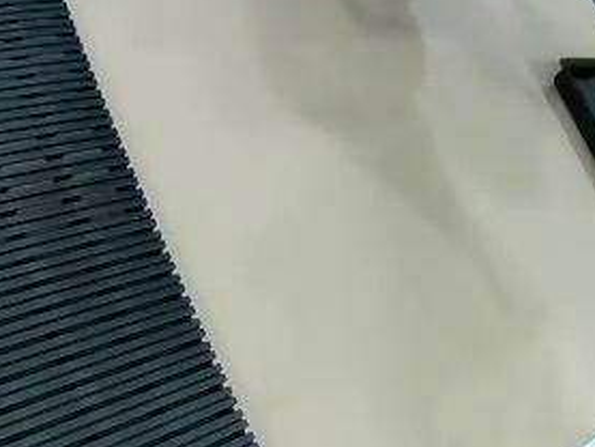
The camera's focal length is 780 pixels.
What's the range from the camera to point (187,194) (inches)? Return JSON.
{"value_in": 21.9}

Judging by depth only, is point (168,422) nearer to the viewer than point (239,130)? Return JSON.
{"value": true}

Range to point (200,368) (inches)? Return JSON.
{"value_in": 18.6}

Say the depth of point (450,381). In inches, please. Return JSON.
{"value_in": 23.9}

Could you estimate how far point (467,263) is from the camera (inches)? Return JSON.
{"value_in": 26.8}

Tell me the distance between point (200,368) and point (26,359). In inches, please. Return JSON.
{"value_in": 4.3}

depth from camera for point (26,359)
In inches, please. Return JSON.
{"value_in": 16.5}

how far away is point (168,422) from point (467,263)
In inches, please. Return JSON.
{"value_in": 13.3}

